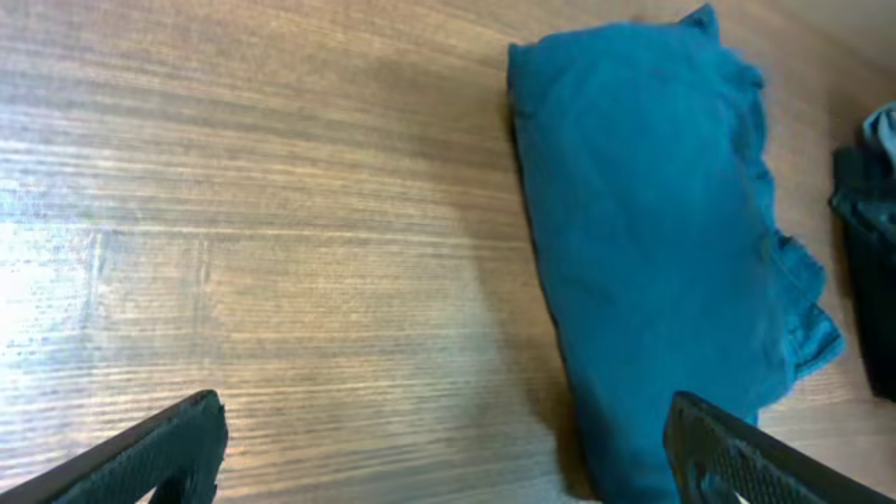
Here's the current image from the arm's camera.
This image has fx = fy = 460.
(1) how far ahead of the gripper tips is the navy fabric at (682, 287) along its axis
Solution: 13.4 cm
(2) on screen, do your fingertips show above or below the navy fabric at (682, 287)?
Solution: below
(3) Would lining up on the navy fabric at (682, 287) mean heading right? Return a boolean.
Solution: true
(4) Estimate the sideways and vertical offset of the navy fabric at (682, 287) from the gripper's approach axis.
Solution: right: 12.2 cm, down: 4.8 cm
